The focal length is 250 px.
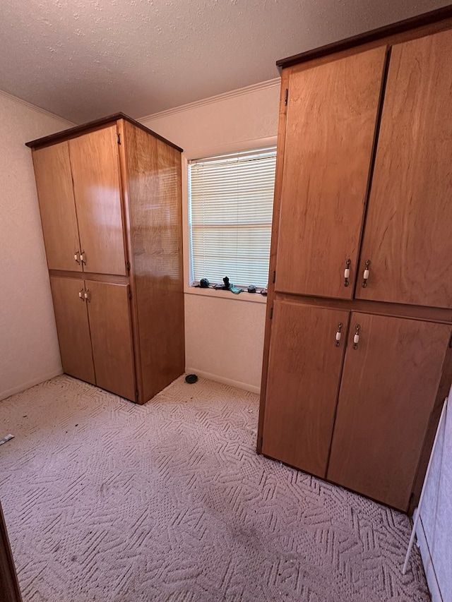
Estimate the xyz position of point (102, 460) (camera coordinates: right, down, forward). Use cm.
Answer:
(-78, 101, 155)

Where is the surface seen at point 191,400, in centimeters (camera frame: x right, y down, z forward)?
(-31, 88, 216)

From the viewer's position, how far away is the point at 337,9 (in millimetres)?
1205

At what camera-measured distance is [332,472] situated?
55.0 inches

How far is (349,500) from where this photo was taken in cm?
134

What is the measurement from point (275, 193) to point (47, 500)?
6.64 feet

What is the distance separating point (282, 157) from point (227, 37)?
0.83m

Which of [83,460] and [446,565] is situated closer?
[446,565]

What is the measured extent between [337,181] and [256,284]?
1.14m

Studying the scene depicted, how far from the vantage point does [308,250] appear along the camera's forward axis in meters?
1.22

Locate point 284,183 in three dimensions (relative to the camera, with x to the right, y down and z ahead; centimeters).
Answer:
(29, -59, 122)

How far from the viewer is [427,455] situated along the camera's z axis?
115 cm

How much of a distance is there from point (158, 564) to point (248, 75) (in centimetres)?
280

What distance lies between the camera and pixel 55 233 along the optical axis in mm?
2143

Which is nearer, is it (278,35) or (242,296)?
(278,35)

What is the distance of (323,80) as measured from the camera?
3.52 ft

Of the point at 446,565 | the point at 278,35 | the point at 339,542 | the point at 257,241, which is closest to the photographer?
the point at 446,565

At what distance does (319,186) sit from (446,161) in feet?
1.51

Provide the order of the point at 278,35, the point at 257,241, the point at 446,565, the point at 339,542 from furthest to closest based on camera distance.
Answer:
the point at 257,241 → the point at 278,35 → the point at 339,542 → the point at 446,565

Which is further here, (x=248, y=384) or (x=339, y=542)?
(x=248, y=384)

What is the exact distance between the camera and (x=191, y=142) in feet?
6.90

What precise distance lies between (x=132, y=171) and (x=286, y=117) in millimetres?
1081

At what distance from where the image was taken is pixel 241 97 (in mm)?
1871
